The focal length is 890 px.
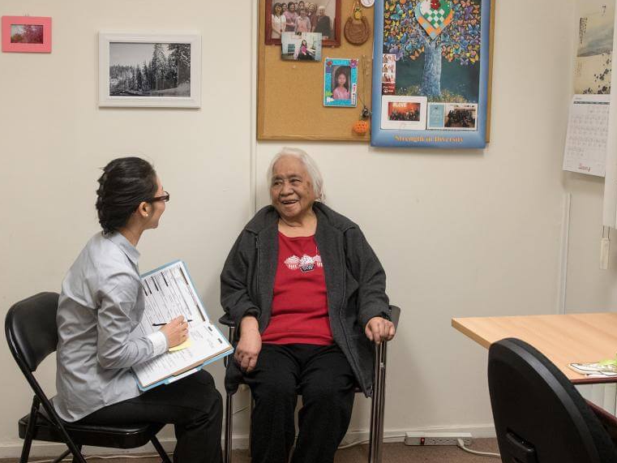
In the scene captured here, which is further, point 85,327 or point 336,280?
point 336,280

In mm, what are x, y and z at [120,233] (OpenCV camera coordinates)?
(-543, 5, 2528)

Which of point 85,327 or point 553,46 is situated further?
point 553,46

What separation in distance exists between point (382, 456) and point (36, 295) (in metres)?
1.51

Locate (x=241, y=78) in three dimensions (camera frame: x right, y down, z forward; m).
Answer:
(-0.26, -0.58, 3.38)

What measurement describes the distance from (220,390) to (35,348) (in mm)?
1171

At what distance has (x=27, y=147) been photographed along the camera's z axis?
10.7 feet

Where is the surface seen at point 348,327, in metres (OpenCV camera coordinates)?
(0.14, 0.33, 3.13)

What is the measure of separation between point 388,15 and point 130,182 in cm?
144

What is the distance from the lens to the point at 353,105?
3467mm

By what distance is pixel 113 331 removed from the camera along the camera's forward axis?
7.75ft

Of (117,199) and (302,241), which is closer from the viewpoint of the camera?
(117,199)

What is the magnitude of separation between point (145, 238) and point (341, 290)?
79cm

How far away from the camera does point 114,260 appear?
2404 millimetres

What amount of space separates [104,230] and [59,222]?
2.87ft

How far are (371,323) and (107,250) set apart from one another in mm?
987

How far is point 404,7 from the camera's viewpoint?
11.4 feet

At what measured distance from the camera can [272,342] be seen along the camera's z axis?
3117 millimetres

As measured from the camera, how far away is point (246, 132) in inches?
134

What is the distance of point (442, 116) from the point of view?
140 inches

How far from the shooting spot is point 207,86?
3.35m
